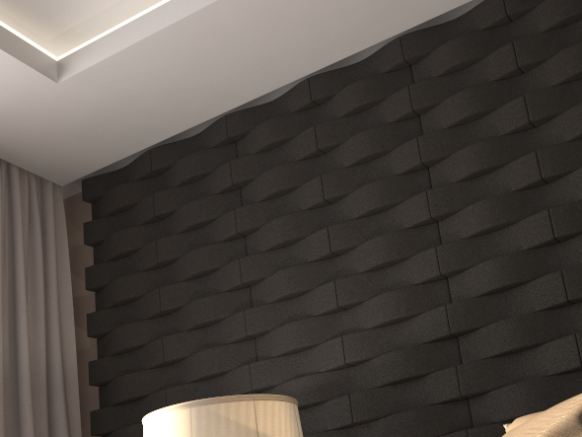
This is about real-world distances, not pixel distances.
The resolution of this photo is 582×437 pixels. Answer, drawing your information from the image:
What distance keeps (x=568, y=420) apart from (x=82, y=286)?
2.88 meters

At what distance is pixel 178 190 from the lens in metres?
3.60

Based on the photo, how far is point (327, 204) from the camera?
315cm

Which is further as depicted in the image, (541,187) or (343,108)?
(343,108)

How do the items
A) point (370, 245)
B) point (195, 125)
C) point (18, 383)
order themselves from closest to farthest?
point (370, 245), point (18, 383), point (195, 125)

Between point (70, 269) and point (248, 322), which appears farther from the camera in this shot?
point (70, 269)

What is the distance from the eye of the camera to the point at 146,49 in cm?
309

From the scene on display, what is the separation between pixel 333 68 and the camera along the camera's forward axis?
3.36 metres

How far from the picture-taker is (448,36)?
3002 mm

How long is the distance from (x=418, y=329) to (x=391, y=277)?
221 millimetres

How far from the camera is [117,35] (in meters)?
3.11

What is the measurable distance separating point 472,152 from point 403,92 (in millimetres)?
379

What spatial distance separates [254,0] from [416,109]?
634 mm

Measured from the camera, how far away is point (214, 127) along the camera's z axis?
355cm

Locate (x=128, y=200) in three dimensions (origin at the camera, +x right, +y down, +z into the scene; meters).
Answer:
(-0.65, -0.07, 3.73)

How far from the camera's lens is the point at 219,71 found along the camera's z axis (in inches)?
128

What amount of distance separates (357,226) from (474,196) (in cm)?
45

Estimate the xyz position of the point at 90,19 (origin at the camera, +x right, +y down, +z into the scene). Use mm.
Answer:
(-676, -684, 3216)

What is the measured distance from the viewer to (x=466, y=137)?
9.37 feet

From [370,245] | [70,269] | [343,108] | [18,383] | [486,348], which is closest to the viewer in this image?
[486,348]

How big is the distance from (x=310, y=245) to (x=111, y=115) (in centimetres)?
94

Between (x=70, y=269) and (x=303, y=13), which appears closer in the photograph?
(x=303, y=13)

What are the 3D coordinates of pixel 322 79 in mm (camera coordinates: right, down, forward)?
(119, -512, 3267)
